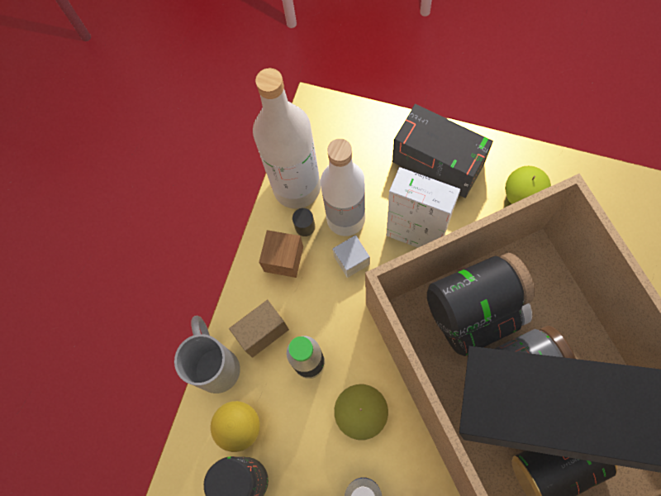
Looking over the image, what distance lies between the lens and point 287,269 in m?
0.940

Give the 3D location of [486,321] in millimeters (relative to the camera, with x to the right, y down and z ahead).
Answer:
(191, 91, 800)

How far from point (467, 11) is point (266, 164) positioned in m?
1.199

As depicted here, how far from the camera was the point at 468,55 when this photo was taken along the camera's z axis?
1796 millimetres

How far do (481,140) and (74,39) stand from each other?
141.4 centimetres

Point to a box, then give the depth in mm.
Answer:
[259, 328], 895 mm

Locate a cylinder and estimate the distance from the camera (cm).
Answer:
[303, 221], 96.4 cm

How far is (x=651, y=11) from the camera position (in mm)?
1808

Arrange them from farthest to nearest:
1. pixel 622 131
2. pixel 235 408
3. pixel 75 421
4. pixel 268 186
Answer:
pixel 622 131, pixel 75 421, pixel 268 186, pixel 235 408

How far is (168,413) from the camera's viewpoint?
1539 millimetres

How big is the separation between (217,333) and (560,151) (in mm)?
596

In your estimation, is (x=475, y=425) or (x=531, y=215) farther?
(x=531, y=215)

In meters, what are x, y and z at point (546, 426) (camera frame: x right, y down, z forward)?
(0.242, 0.199, 0.730)

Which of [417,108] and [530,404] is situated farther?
[417,108]

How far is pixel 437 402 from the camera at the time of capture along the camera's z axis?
2.448 feet

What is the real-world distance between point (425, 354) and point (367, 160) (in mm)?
316

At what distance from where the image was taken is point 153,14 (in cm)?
189.8

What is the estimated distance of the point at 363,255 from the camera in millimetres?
942

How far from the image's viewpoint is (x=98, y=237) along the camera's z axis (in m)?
1.689
